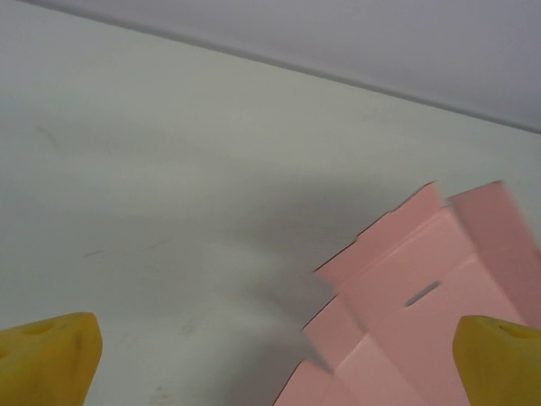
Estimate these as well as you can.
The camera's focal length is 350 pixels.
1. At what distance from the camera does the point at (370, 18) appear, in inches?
20.4 in
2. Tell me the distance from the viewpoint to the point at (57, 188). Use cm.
31.0 cm
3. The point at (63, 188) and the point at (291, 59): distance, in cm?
39.9 cm
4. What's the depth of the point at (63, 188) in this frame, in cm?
31.2 cm
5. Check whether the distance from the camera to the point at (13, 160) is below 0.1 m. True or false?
False
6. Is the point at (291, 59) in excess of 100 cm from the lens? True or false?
False
